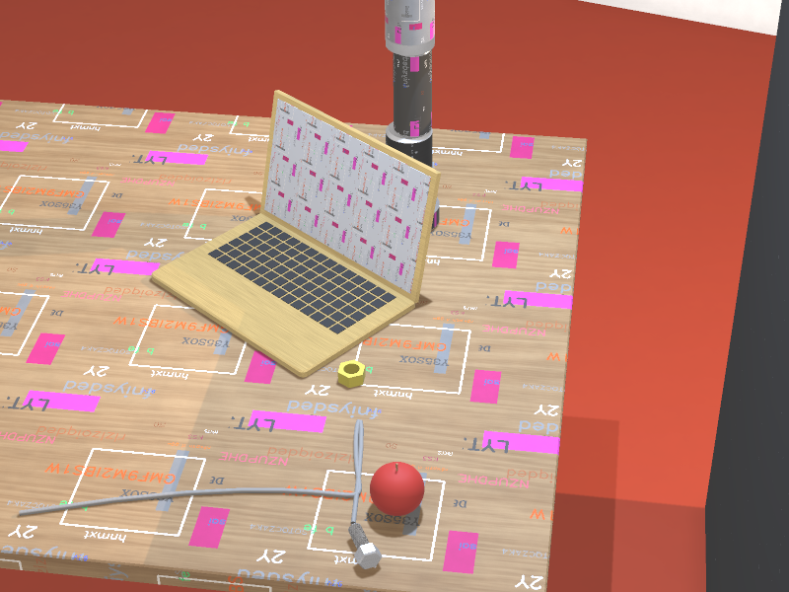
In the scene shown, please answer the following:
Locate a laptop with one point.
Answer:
(316, 244)

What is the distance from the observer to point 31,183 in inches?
95.07

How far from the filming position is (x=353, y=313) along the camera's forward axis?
212.9cm

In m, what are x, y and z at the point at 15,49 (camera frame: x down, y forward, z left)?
(-0.681, 4.403, 1.050)

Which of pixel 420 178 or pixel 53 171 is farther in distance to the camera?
pixel 53 171

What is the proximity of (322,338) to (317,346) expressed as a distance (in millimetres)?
18

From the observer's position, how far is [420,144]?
221.2 cm

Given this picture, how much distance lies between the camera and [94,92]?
13.813 feet

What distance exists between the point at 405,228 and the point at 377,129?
44.5 cm

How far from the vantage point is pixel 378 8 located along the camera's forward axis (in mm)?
4583

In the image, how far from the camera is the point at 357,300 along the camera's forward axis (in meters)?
2.150

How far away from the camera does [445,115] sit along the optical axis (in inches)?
161.27

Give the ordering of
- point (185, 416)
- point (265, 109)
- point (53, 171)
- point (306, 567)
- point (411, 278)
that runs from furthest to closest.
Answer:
1. point (265, 109)
2. point (53, 171)
3. point (411, 278)
4. point (185, 416)
5. point (306, 567)

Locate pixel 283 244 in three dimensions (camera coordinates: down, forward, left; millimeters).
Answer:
(-74, 2257, 158)

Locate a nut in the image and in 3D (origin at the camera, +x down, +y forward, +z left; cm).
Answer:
(351, 373), at (10.0, 204.7, 5.5)

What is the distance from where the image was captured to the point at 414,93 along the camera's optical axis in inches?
85.06

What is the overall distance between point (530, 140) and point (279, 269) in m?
0.517

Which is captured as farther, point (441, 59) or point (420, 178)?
point (441, 59)

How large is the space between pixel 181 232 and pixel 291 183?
0.182 meters
